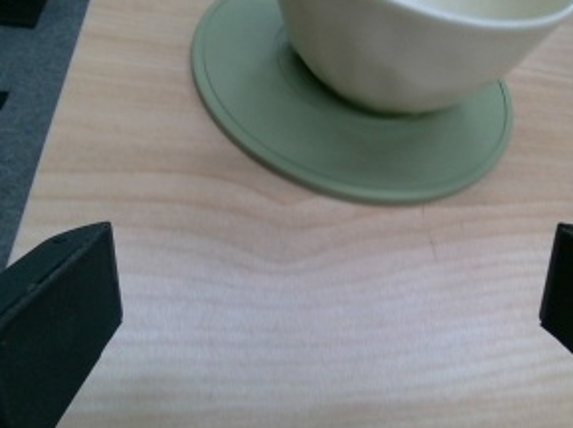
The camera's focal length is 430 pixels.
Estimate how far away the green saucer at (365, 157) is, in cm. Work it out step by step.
True span ≈ 14.5 cm
Edges: (195, 41), (489, 171)
Span in the image = √((489 - 195)² + (171 - 41)²) = 321 px
Depth = focal length · true span / span in the image = 430 · 14.5 / 321 = 19.4 cm
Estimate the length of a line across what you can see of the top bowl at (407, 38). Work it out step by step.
True span ≈ 9.0 cm
Edges: (292, 43), (538, 43)
Span in the image = 538 - 292 = 246 px
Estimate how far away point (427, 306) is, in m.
0.153
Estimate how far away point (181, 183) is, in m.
0.163
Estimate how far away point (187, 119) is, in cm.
17.9
